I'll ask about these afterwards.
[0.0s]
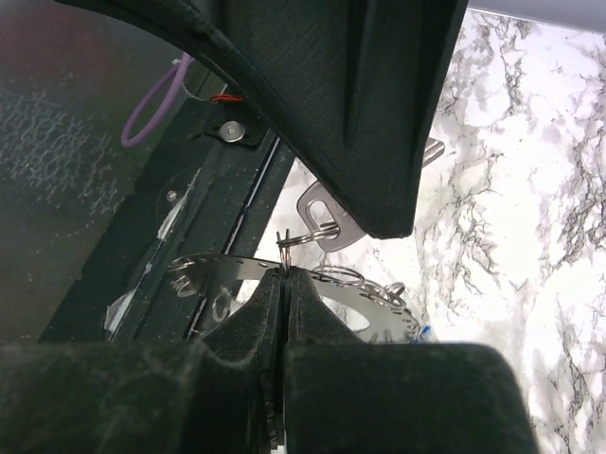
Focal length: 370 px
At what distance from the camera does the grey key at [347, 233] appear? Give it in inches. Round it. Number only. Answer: 5
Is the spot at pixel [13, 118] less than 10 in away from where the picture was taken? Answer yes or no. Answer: No.
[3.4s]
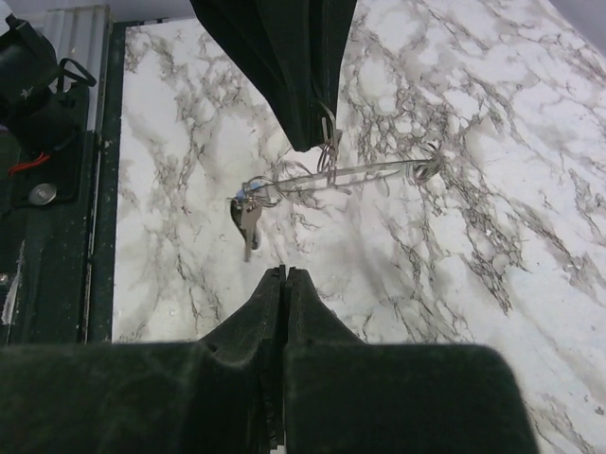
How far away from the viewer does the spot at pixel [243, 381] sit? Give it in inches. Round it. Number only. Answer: 2
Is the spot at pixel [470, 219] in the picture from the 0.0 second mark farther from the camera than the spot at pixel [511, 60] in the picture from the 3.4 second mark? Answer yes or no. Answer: No.
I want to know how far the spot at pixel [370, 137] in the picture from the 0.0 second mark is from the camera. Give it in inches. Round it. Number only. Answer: 4
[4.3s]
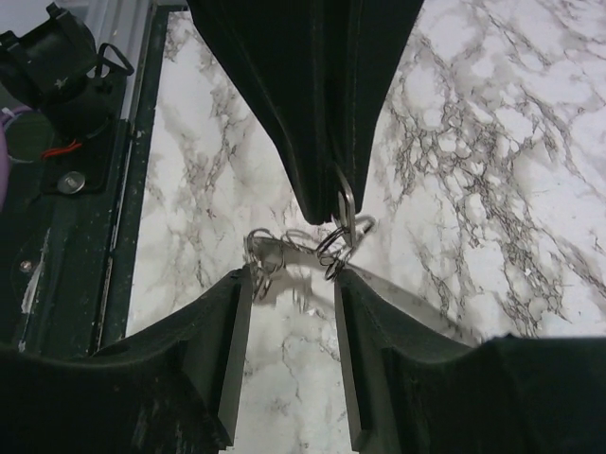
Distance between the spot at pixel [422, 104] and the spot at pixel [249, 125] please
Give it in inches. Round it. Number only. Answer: 9
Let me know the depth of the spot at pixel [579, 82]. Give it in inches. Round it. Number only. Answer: 20
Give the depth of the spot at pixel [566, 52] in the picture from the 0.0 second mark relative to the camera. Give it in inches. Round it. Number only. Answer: 19
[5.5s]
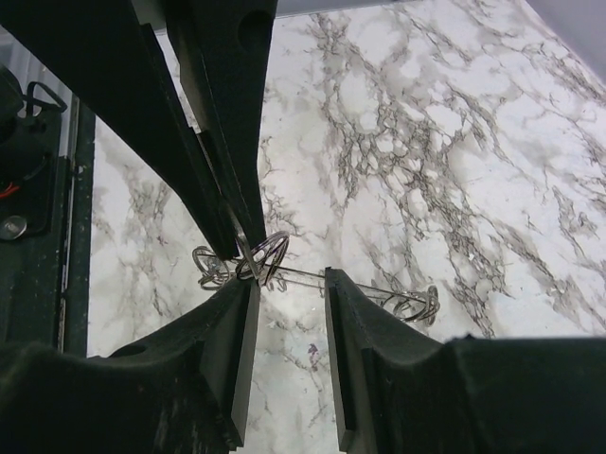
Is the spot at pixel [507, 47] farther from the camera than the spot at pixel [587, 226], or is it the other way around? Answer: spot at pixel [507, 47]
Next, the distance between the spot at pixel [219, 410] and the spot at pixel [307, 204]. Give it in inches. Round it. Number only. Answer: 14
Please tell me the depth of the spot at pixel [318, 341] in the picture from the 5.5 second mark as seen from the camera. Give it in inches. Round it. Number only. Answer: 14
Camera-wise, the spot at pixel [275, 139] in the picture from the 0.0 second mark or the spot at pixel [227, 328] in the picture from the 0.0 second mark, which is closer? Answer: spot at pixel [227, 328] in the picture from the 0.0 second mark
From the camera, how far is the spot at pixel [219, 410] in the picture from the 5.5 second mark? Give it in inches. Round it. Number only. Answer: 4
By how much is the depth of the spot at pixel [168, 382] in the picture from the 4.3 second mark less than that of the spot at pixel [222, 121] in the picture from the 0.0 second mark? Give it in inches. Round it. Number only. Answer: 15
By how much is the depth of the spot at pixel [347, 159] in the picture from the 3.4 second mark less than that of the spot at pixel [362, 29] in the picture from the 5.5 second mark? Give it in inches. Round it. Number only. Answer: 5
